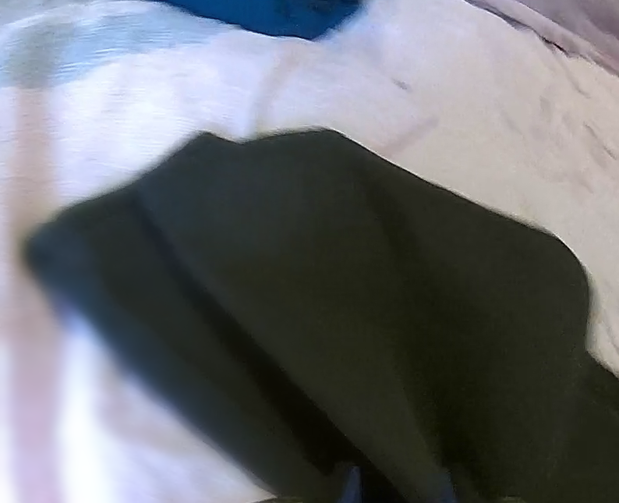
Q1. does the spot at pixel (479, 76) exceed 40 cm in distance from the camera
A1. Yes

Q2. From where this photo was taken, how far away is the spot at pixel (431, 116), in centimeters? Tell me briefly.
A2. Around 45 cm.

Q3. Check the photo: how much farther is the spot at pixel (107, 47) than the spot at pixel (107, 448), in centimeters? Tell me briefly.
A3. Estimated 19 cm.

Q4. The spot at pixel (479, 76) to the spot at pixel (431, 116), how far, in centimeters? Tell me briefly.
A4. Roughly 10 cm.

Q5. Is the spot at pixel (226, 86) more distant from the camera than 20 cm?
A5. Yes

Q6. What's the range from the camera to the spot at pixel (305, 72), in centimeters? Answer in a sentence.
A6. The camera is 46 cm from the spot at pixel (305, 72).

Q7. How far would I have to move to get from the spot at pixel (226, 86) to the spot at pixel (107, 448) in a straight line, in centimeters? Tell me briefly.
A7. About 28 cm, straight-line.

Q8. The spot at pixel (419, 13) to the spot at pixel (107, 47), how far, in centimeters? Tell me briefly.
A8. Around 32 cm.

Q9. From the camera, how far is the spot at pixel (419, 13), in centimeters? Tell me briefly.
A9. Depth: 57 cm.

